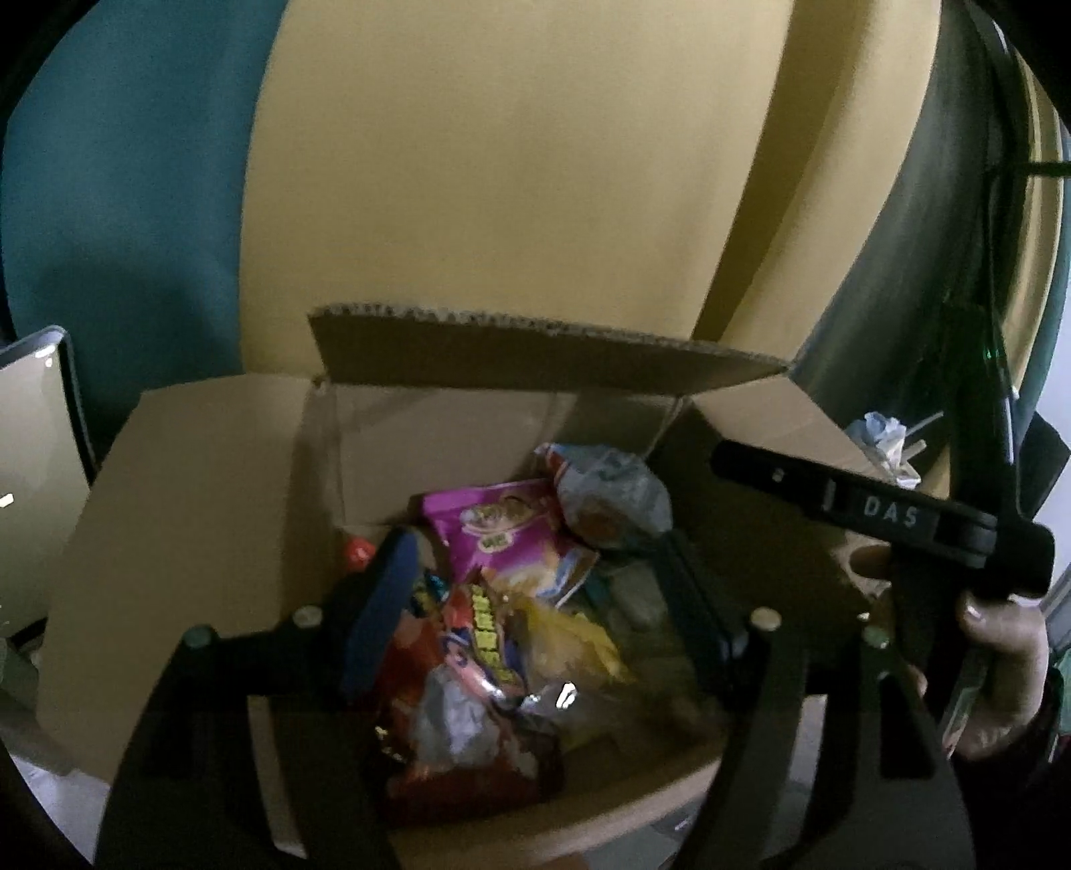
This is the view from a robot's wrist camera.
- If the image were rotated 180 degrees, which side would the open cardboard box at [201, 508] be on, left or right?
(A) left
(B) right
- (B)
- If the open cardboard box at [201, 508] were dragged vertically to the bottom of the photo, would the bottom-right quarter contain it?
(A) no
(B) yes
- (A)
